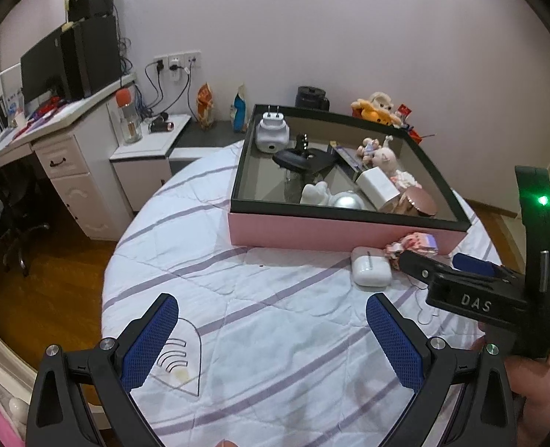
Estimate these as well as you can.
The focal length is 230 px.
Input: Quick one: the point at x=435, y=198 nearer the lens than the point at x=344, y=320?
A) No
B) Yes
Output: A)
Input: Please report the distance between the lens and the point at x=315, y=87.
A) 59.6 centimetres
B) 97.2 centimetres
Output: B)
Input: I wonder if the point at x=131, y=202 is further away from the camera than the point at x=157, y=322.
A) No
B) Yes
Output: B)
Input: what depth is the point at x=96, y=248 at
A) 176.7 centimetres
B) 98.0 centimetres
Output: B)
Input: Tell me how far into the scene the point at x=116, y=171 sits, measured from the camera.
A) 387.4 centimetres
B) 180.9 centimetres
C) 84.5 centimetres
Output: C)
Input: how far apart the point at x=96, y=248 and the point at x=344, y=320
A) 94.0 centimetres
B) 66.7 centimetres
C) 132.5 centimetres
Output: C)
